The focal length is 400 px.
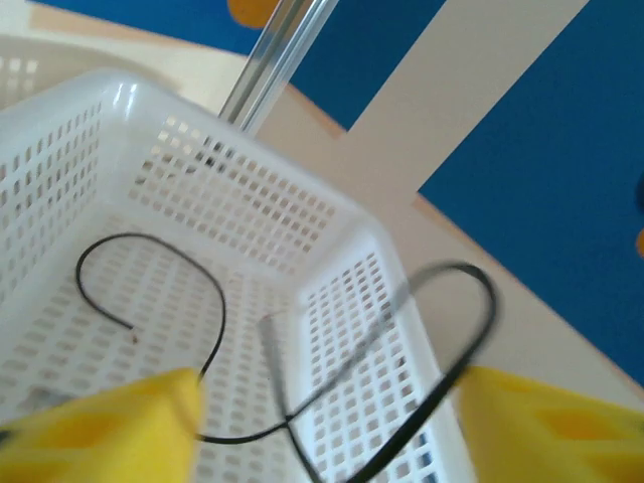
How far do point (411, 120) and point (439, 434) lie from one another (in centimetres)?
34.7

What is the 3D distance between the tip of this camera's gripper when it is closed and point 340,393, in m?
0.199

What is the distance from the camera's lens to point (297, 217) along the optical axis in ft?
1.203

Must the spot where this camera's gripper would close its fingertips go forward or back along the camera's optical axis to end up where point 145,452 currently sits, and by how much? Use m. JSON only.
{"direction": "back", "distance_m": 0.028}

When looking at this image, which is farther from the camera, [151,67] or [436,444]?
[151,67]

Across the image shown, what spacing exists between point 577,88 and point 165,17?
393mm

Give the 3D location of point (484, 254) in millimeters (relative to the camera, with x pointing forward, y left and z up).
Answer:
(467, -191, -16)

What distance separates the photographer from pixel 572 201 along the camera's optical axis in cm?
42.2

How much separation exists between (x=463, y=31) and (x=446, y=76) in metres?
0.046

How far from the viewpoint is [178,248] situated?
1.096 ft

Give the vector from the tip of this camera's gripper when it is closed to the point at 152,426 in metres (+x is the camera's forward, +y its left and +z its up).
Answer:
(-0.026, 0.031, 0.003)

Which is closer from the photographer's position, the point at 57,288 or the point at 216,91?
the point at 57,288

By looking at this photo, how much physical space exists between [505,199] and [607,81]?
0.145m

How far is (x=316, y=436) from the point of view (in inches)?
10.59

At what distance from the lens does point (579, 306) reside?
1.464ft

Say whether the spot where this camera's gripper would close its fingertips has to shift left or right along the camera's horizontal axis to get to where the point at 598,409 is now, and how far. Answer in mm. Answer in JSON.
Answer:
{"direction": "right", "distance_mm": 47}

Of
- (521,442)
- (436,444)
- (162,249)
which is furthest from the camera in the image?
(162,249)

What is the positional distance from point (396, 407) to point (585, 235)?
0.324 meters

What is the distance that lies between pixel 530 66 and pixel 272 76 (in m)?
0.284

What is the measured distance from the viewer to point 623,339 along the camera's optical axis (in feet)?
1.442

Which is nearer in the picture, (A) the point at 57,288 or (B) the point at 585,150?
(A) the point at 57,288

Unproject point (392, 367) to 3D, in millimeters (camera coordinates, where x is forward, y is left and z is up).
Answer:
(258, -46, -83)

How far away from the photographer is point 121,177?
0.318 metres

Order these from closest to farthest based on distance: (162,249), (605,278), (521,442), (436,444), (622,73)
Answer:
1. (521,442)
2. (436,444)
3. (162,249)
4. (622,73)
5. (605,278)

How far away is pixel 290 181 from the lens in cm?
35.2

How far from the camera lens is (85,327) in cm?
23.7

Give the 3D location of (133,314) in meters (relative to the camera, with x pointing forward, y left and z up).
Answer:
(0.263, 0.127, -0.049)
